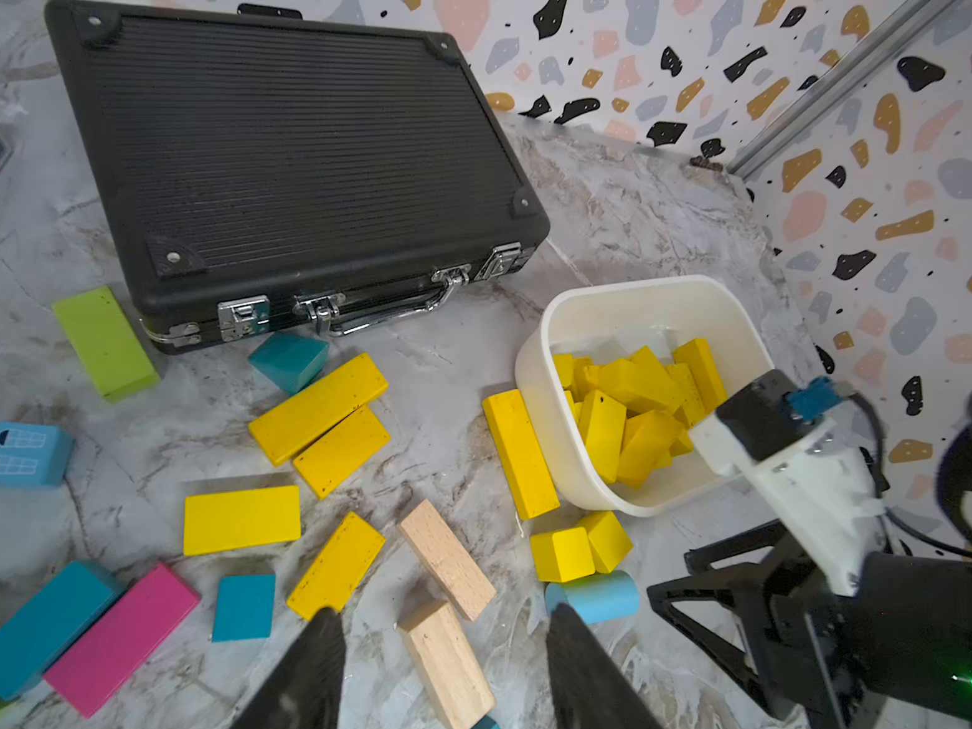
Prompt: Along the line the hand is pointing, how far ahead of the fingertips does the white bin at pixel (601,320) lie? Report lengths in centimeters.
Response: The white bin at pixel (601,320): 31.1 centimeters.

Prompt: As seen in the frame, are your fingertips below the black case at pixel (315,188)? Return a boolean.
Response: True.

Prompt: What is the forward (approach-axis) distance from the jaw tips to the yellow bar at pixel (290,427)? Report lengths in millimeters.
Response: 164 millimeters in the pointing direction.

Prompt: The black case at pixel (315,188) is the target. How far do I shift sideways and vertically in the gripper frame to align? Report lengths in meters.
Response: It's 0.086 meters to the left and 0.074 meters up in the gripper's frame.

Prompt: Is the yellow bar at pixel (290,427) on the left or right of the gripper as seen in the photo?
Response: Left!

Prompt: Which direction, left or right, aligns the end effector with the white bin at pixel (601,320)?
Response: For the white bin at pixel (601,320), it's right.

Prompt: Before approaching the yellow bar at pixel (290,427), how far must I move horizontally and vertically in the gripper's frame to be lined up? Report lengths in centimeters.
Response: Aligning the claw with the yellow bar at pixel (290,427) in the tool frame takes 9.9 centimeters to the left and 5.2 centimeters down.

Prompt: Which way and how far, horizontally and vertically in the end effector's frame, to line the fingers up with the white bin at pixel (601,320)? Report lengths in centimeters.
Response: The sideways and vertical offset from the gripper's axis to the white bin at pixel (601,320) is 14.4 centimeters to the right and 3.5 centimeters down.

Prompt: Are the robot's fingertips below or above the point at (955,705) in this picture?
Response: The robot's fingertips appear above the point at (955,705) in the picture.

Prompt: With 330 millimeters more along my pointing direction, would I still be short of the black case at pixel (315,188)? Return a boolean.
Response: false

